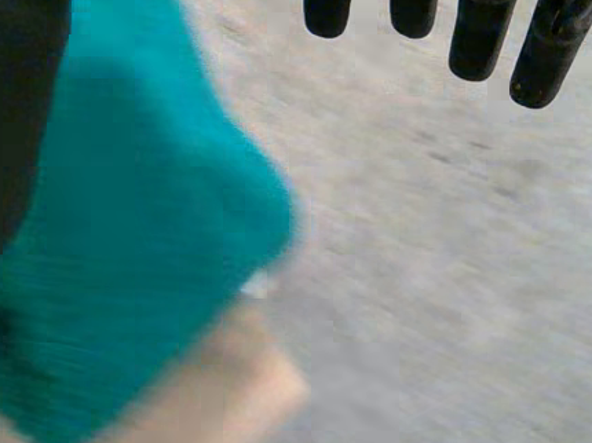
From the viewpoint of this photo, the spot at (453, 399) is 58.3 cm away.
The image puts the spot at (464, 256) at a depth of 55.0 cm.
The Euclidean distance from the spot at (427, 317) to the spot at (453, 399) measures 9.8 cm.
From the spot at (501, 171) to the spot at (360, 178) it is 13.9 cm.
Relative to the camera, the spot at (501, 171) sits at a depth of 52.6 cm.
